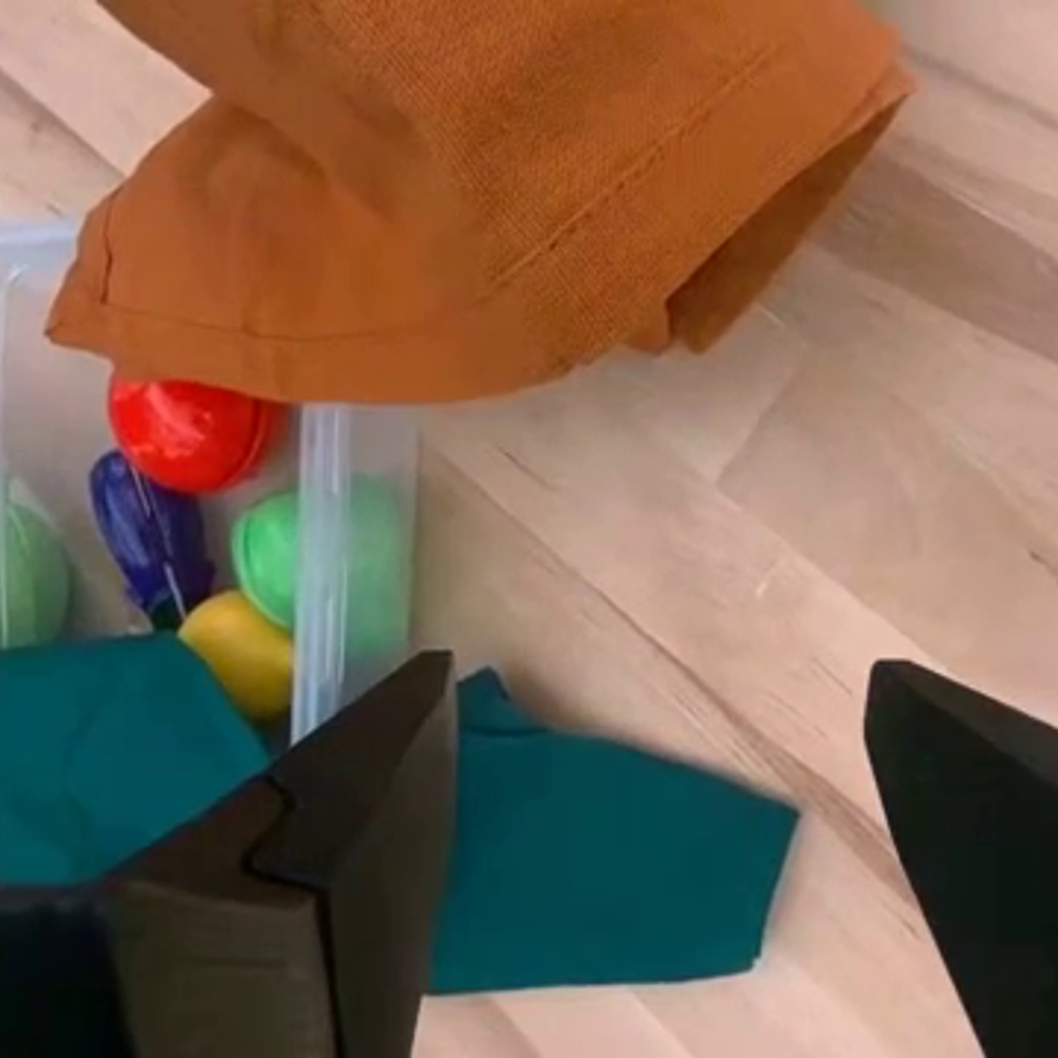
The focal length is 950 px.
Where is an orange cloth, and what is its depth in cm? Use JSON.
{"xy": [483, 189], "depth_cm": 10.2}
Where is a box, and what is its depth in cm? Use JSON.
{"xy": [24, 430], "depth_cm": 34.3}
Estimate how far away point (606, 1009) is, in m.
0.299
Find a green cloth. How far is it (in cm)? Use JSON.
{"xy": [618, 853], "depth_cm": 28.2}
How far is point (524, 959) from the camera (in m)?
0.298
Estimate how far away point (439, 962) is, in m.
0.307
